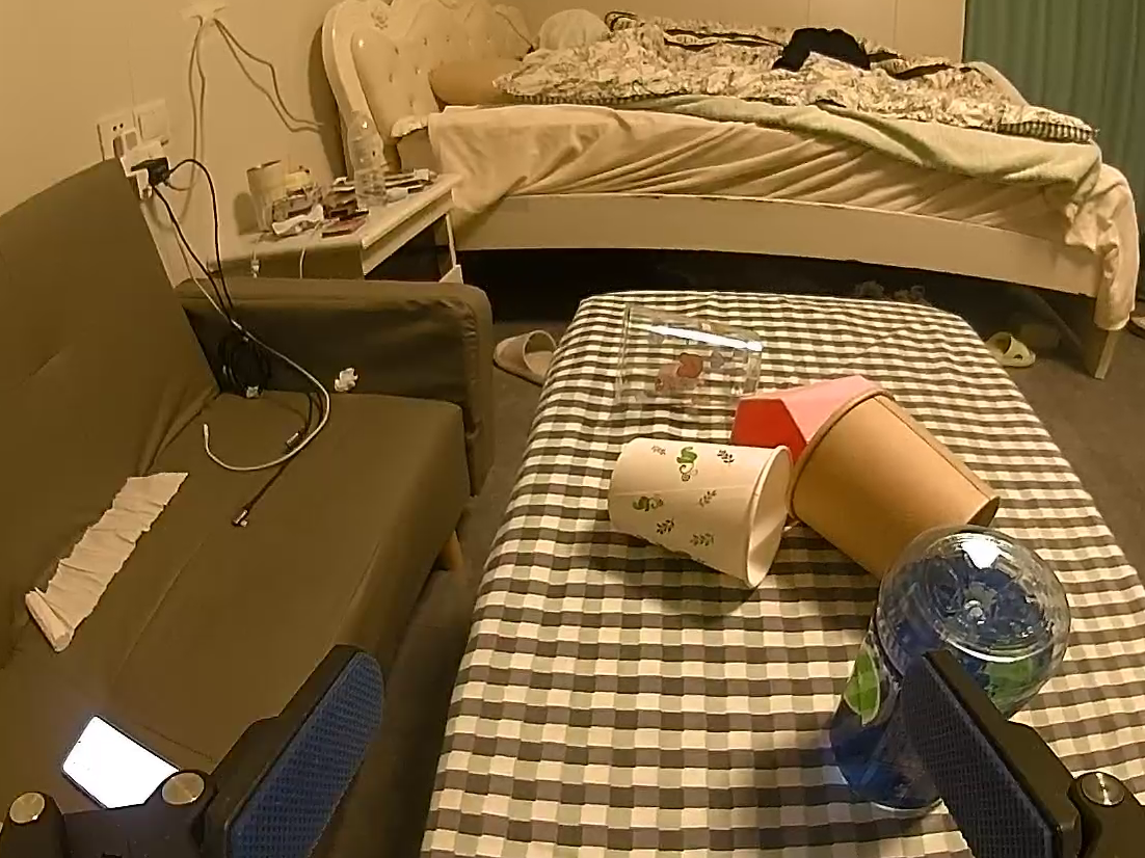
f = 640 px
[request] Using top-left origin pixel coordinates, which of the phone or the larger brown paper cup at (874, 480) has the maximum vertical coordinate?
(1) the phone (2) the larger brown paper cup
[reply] (1) the phone
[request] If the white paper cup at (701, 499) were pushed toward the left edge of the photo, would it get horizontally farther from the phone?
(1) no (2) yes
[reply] (1) no
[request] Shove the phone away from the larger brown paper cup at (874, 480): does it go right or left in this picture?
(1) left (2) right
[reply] (1) left
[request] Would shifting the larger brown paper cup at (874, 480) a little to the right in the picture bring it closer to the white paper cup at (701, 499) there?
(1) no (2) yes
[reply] (1) no
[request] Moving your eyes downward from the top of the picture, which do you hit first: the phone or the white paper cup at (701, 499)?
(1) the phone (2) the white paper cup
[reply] (2) the white paper cup
